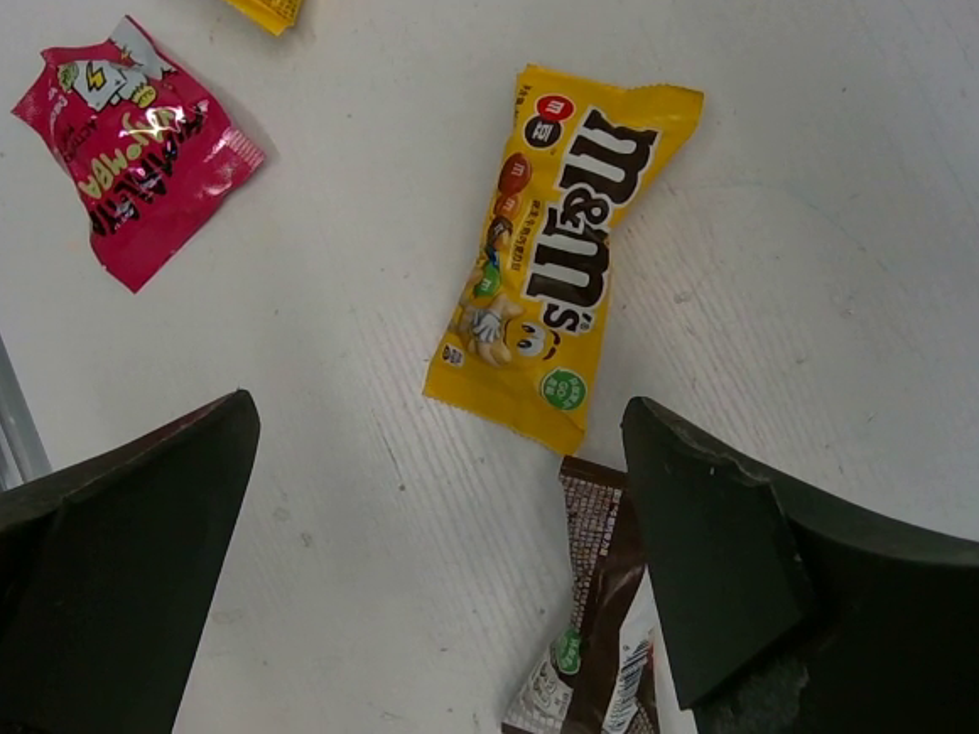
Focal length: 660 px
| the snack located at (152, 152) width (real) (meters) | 0.094 |
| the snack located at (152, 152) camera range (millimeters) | 273 |
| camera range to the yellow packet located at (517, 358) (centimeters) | 23.7 |
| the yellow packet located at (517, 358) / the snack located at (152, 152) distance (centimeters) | 17.5 |
